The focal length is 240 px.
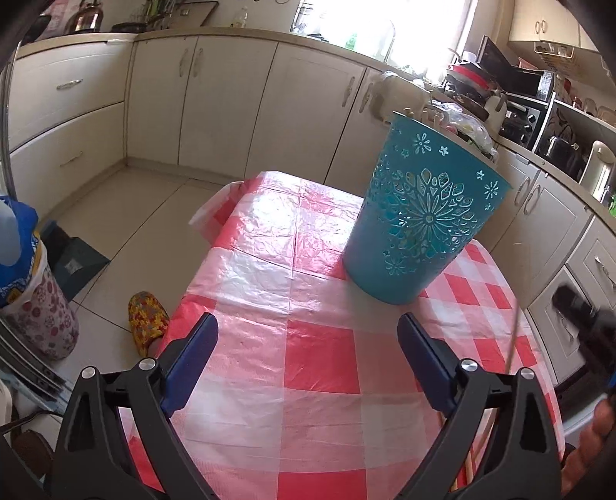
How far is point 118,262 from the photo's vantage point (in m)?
0.611

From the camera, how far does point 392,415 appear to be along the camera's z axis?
0.133m

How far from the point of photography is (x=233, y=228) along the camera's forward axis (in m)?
0.236

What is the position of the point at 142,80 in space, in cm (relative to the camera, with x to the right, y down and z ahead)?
(-80.2, -83.1, 71.5)

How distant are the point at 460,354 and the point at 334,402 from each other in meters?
0.157

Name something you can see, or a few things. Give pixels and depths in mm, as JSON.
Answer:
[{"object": "blue basket", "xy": [419, 227], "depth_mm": 167}, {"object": "checked tablecloth", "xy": [308, 269], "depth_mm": 225}]

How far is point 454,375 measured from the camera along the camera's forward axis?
0.209ft

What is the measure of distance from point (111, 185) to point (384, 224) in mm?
1296

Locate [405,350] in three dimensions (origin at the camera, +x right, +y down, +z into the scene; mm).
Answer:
(49, 49, 102)

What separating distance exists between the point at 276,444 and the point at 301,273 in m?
0.149

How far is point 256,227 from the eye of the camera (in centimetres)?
24.8

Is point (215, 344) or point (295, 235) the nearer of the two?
point (215, 344)

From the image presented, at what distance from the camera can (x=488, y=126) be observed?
786 millimetres

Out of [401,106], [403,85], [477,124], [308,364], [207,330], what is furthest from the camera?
[401,106]

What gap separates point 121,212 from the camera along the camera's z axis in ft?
2.534

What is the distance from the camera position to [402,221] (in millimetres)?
174

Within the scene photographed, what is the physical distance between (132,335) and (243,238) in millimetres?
528

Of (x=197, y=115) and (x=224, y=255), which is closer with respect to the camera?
(x=224, y=255)
